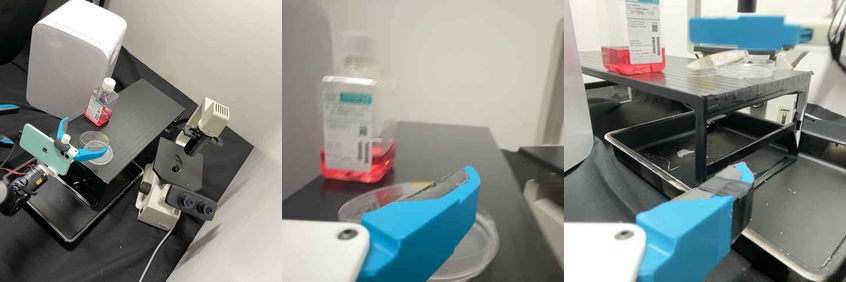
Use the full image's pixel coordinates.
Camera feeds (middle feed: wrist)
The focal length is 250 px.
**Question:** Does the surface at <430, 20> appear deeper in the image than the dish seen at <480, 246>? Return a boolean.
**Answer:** true

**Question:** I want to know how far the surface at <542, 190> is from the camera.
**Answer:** 16.4 inches

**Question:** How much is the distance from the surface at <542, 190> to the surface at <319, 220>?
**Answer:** 13.5 inches

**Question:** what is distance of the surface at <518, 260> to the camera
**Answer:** 7.3 inches

